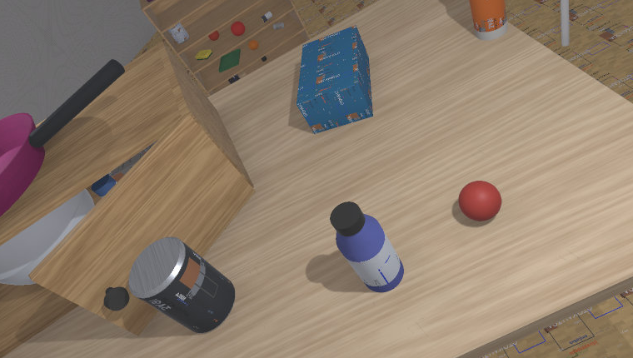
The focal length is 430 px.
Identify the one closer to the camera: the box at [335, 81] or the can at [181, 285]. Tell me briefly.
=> It's the can.
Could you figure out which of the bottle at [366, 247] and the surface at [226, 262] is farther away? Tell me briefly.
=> The surface at [226, 262] is further.
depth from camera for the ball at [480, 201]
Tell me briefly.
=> That's 17.0 inches.
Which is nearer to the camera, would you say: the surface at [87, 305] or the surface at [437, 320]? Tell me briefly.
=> The surface at [437, 320] sits closer.
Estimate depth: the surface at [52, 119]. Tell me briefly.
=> Around 22.6 inches.
